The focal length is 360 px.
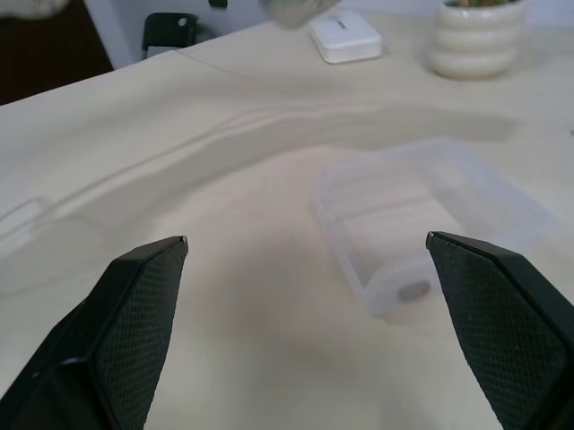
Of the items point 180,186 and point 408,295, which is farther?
point 180,186

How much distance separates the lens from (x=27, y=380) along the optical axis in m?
0.053

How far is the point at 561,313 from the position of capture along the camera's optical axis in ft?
0.197

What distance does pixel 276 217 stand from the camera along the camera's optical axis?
10.38 inches

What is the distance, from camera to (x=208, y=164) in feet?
1.115

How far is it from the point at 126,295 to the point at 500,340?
73 millimetres

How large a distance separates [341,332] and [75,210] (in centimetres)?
25.9

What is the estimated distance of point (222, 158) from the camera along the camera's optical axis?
1.133ft

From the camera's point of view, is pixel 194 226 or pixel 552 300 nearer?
pixel 552 300

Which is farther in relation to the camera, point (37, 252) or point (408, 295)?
point (37, 252)

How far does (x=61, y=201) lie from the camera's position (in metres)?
0.327

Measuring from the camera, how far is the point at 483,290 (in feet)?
0.248

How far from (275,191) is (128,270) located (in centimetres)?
22.2

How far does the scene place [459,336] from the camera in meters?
0.086

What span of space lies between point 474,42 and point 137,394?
447mm

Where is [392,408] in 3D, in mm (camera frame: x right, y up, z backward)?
(38, -67, -120)

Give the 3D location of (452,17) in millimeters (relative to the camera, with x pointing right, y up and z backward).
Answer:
(185, 213, -380)

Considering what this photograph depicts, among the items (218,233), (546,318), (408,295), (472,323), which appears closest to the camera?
(546,318)

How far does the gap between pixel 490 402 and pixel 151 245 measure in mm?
84

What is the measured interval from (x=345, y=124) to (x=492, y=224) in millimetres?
184

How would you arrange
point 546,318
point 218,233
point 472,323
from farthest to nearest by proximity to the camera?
point 218,233 > point 472,323 > point 546,318

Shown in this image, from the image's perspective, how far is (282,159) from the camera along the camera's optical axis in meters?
0.328

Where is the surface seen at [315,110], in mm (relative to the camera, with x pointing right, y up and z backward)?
(37, 116, -398)
